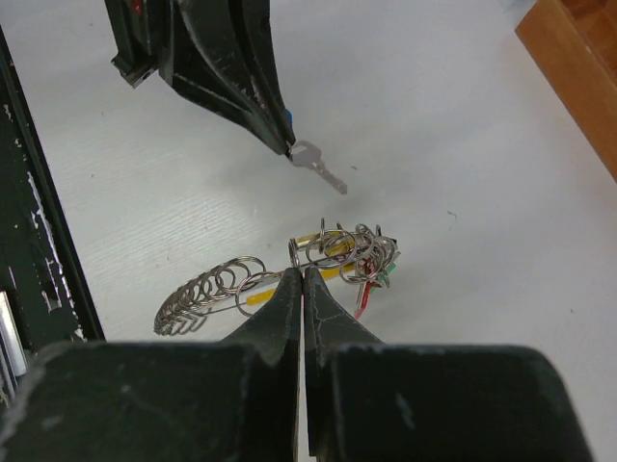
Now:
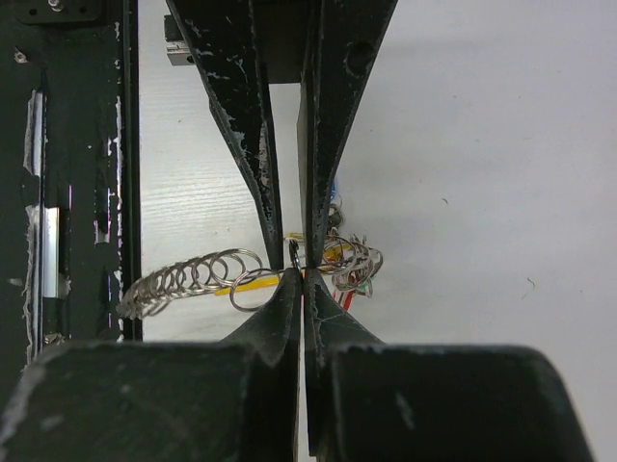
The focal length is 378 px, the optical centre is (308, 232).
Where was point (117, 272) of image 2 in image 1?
[77, 331]
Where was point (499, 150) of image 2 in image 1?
[389, 107]
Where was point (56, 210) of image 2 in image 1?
[3, 293]
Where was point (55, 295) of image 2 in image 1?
[26, 370]
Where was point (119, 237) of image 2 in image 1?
[69, 298]
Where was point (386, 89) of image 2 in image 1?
hidden
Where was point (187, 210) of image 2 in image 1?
[124, 253]
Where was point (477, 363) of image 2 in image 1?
on the gripper
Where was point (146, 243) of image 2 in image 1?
[96, 296]
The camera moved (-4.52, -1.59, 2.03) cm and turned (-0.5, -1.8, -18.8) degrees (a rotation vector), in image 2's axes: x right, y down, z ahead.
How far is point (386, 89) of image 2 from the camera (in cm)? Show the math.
Same point in image 1: hidden, so can't triangulate
Estimated depth ≈ 31.9 cm
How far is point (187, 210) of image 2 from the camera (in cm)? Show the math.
Same point in image 1: (124, 253)
Lens distortion: small
With the camera's turn undone = (124, 253) rotated by (0.5, 1.8, 18.8) degrees = (142, 192)
Shift in x = 142 − 187 = -45 px
Pixels from centre = 142 − 308 = -166 px
Depth = (focal length × move right − pixels from centre × move ahead) ÷ shift = (378 × (-4.52) − (-166) × 2.03) ÷ (-45) = (-1708.56 − (-336.98)) ÷ (-45) = -1371.58 ÷ (-45) = 30.5 cm
